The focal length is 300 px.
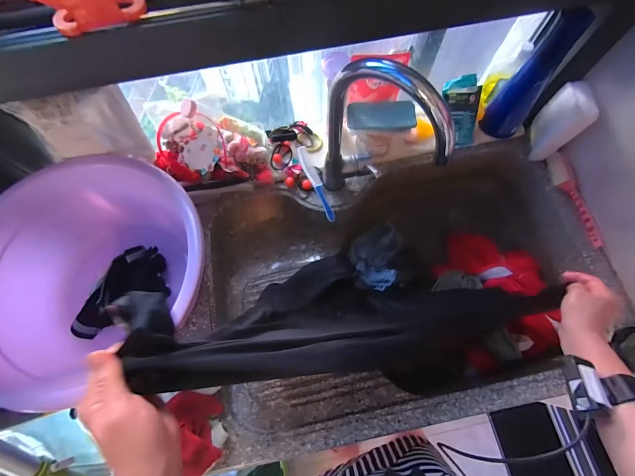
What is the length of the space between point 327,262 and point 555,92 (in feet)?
1.951

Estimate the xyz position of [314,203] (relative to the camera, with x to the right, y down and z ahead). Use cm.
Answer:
(-0.6, -7.7, 67.1)

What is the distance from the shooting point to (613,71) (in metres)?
0.539

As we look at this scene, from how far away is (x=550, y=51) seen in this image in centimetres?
54.1

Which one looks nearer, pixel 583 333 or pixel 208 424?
pixel 583 333

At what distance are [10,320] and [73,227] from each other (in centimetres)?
18.2

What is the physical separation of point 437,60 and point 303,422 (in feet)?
3.225

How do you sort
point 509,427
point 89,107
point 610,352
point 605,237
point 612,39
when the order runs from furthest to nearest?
point 509,427 > point 605,237 > point 612,39 > point 89,107 > point 610,352

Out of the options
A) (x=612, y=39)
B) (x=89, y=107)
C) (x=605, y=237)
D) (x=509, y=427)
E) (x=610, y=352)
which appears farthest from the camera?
(x=509, y=427)

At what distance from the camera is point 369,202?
0.756 meters

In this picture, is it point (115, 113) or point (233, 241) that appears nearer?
point (115, 113)

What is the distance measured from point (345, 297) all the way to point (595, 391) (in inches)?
15.61

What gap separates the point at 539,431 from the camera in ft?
3.099

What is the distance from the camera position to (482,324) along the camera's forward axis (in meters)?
0.642

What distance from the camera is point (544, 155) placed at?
2.187ft

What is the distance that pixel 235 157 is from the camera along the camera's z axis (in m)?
0.635

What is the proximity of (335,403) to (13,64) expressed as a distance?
2.524 ft

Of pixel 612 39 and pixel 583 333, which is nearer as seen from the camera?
pixel 583 333

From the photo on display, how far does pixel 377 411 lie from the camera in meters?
0.541

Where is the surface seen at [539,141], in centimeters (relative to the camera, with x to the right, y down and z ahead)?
(49.0, -21.2, 66.6)

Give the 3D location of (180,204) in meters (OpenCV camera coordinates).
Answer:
(-0.226, -0.056, 0.500)

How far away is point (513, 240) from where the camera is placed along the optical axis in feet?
2.753

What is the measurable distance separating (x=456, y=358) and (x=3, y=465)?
758mm
